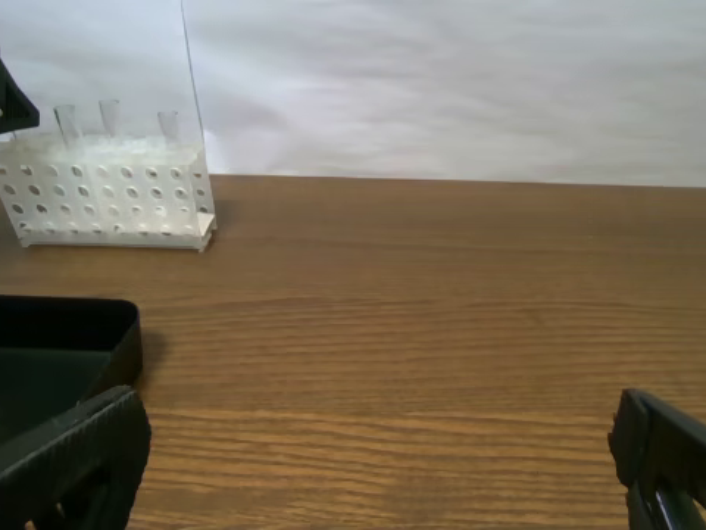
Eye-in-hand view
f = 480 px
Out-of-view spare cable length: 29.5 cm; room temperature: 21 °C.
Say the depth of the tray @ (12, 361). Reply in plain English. About 34.5 centimetres.
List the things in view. A white rack, clear test tubes, a dark open container, a wooden table, a pale backdrop, dark gripper fingers and a dark object at the left edge are in view.
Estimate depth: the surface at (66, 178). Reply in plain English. 44.0 centimetres or so.
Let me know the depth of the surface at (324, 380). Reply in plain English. Around 33.3 centimetres.
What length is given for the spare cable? The spare cable is given as 29.5 cm long.
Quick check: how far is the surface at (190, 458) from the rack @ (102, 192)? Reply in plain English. 27.4 centimetres
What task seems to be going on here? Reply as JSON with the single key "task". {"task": "handling test tubes with a gripper, possibly moving them to or from a rack"}
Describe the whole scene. A wooden table stands in front of a plain, pale backdrop. A white perforated rack holding a few clear test tubes sits at the back left, with a dark open container nearer on the left. Dark gripper fingers show at the lower left and lower right, and most of the table is bare.
